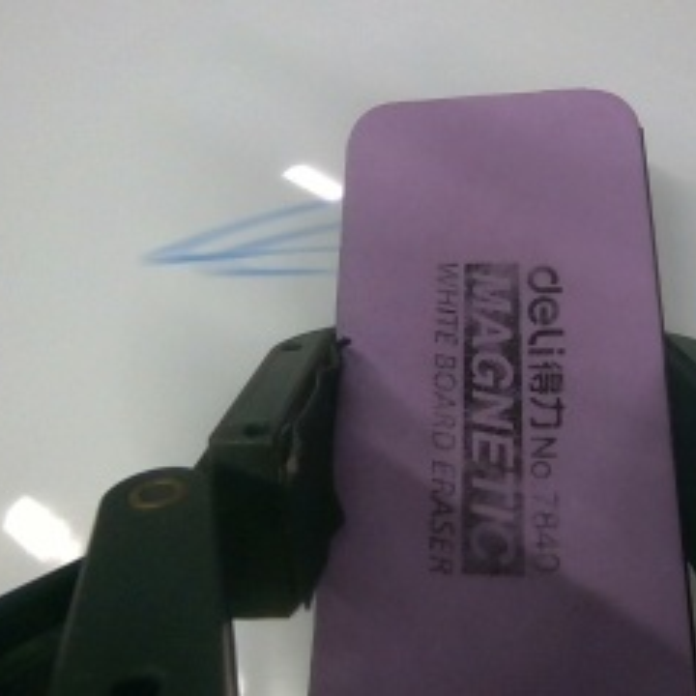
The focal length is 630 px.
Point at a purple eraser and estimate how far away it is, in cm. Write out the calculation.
Location: (503, 590)
Endpoints: (340, 392), (665, 392)
Size in pixels = 665 − 340 = 325 px
Actual size ≈ 4.4 cm
Depth = focal length × actual size ÷ size in pixels = 630 × 4.4 ÷ 325 = 8.5 cm
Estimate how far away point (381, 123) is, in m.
0.096
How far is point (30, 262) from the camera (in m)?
0.139
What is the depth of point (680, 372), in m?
0.083
